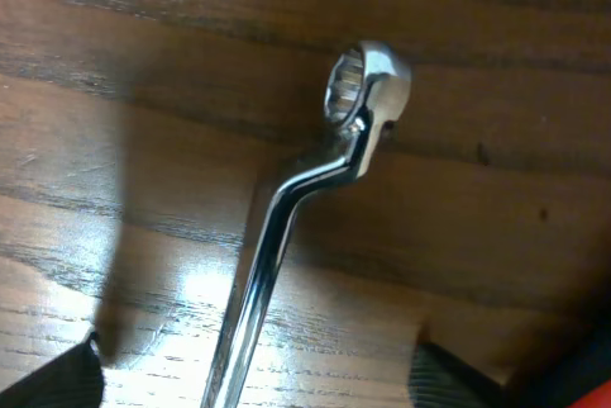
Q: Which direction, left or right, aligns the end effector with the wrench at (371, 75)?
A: right
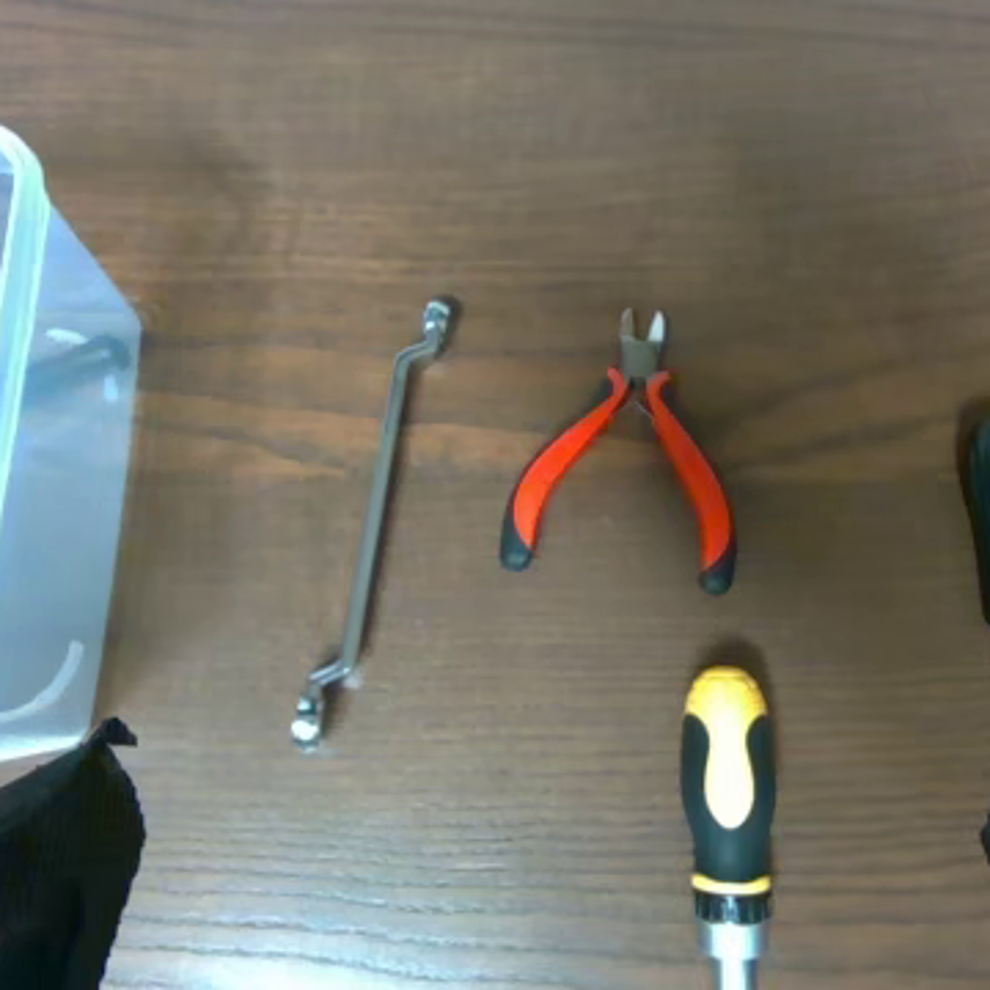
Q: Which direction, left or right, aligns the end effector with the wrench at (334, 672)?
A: left
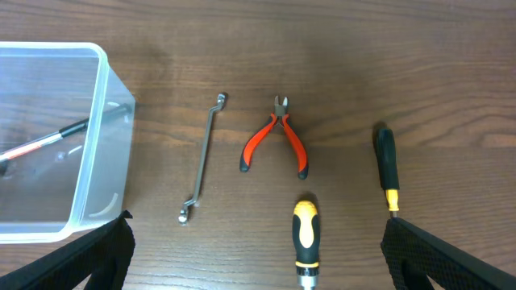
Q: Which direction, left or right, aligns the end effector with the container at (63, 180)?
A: left
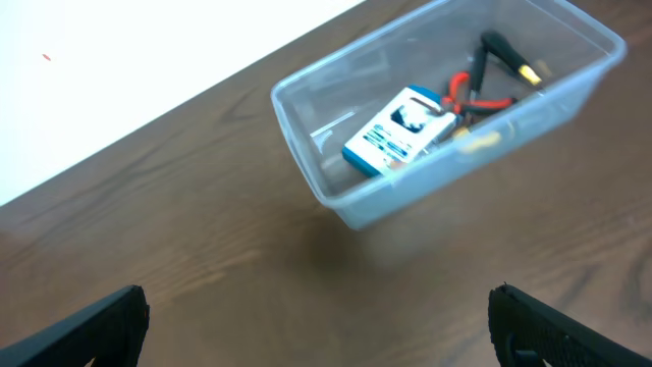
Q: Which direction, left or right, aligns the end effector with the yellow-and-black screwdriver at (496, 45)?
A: right
